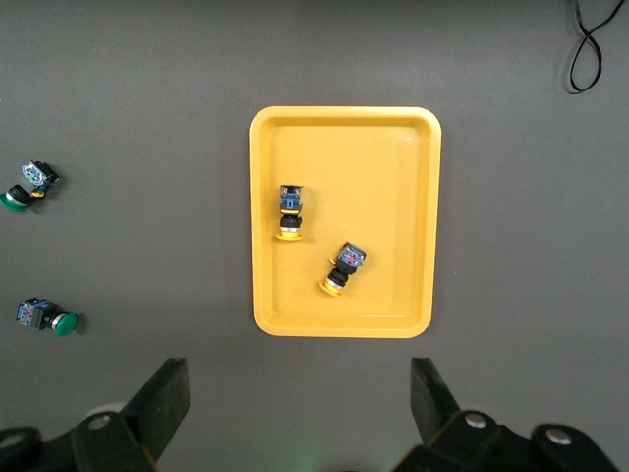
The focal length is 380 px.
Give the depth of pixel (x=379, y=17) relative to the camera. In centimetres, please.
About 52.4 cm.
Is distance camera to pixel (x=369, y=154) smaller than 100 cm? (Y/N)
Y.
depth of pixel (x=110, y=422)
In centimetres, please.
About 10.5 cm.
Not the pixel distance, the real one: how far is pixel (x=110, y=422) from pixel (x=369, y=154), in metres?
About 0.498 m.
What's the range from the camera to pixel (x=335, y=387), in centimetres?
About 61.7 cm.
